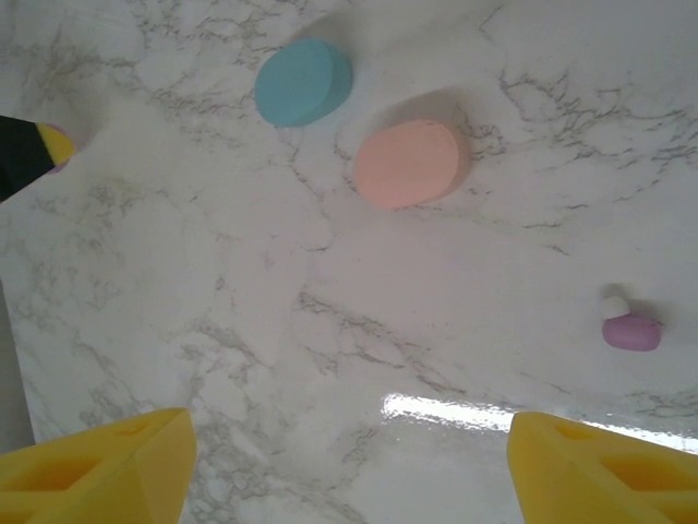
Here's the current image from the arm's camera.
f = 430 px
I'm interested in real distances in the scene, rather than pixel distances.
Prompt: Distance, point (622, 338) to point (429, 427)?
Response: 12.1 centimeters

Prompt: Distance, point (53, 107) to point (92, 216)?
Response: 12.4 centimeters

Prompt: Distance, point (620, 451) to point (298, 207)?
Response: 24.0 centimeters

Prompt: Give me the range from the camera to point (92, 216).
Response: 43.4 centimeters

